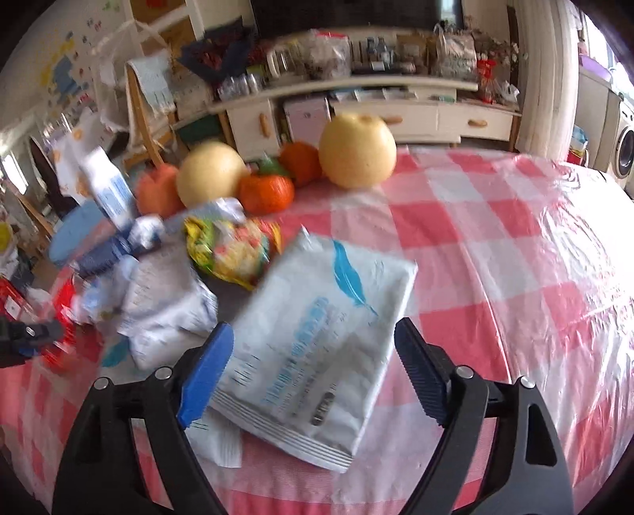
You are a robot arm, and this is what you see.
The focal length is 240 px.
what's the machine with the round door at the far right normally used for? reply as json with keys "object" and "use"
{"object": "washing machine", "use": "washing clothes and other laundry"}
How far is the desk at x=495, y=277 from me, looking through this camera, in centimeters?
Around 14.5 centimeters.
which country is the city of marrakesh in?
marrakesh is in morocco.
Tell me which of the spot at x=347, y=94 and the spot at x=202, y=357 is more distant from the lens.
The spot at x=347, y=94 is the farther one.
Which one is deeper in the image, the white wet-wipe pack at x=317, y=341 or the spot at x=127, y=144?
That's the spot at x=127, y=144.
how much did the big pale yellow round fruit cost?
i can't tell what it cost from a photo.
Please determine whether the yellow snack bag at x=234, y=254 is closer to the camera than the spot at x=422, y=437. True or false?
false
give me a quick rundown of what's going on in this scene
a two-fingered gripper is reaching over a table with a shiny checked cover, where fruit, snack packets and silvery-white pouches are piled up. behind it there's a cluttered white cabinet with drawers, and a washing machine stands off to the right.
